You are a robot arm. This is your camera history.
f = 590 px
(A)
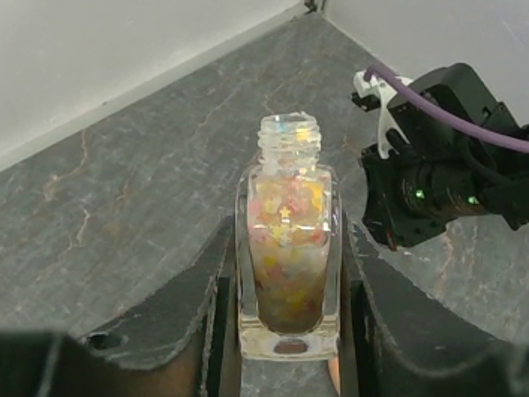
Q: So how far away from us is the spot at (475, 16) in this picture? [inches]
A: 30.4 inches
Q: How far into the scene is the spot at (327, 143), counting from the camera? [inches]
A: 30.4 inches
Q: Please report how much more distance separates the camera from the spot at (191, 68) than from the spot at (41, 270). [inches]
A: 7.6 inches
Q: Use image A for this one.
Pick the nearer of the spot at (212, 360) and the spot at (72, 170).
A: The spot at (212, 360)
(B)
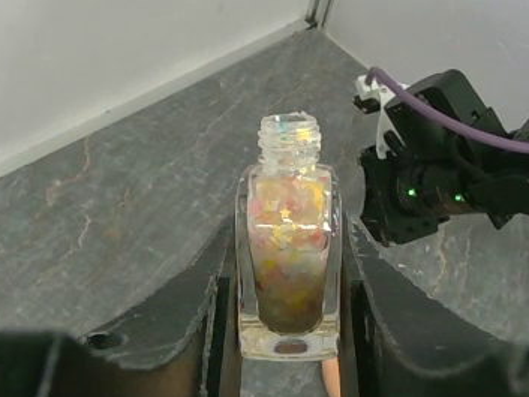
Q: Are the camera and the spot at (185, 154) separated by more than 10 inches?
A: Yes
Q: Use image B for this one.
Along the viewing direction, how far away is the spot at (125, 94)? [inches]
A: 31.0 inches
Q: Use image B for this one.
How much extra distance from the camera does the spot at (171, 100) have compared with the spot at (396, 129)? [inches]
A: 12.8 inches
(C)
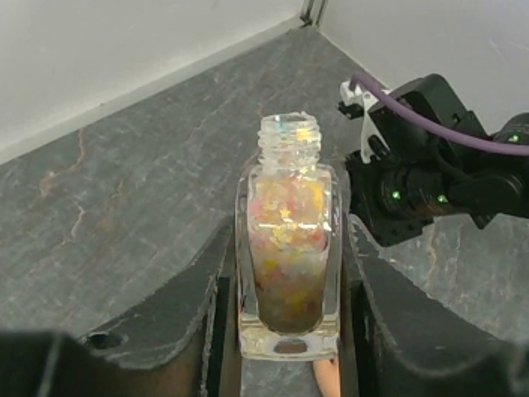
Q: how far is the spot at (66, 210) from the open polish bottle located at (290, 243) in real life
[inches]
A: 24.1 inches
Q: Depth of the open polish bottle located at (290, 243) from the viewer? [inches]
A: 4.3 inches
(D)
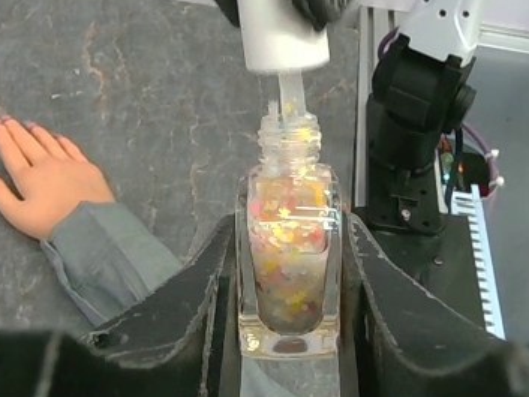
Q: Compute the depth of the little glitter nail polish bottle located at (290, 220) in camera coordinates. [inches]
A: 4.3 inches
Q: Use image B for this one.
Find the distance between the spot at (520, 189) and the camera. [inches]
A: 16.0 inches
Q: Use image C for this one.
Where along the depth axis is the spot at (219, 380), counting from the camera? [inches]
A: 4.1 inches
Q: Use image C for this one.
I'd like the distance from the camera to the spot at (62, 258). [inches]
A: 25.4 inches
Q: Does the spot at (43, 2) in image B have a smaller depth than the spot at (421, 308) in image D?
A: No
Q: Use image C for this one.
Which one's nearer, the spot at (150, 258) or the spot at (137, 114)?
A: The spot at (150, 258)
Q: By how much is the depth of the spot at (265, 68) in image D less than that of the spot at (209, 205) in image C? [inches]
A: 23.9 inches
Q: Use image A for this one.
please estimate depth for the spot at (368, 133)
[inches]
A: 31.1 inches
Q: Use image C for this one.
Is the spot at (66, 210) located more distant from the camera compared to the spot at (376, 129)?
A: Yes
